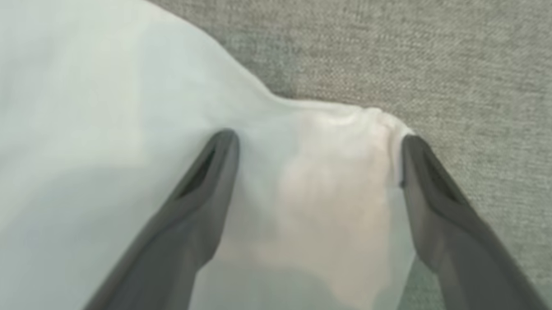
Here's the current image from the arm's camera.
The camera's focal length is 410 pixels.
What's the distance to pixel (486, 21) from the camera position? 9 cm.
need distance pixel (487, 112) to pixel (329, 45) 4 cm.
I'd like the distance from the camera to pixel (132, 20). 9 cm.
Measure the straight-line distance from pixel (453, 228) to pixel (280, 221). 4 cm.
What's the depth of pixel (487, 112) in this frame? 9 cm.
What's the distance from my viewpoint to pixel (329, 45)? 9 cm.
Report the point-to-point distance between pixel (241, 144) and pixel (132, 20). 4 cm.
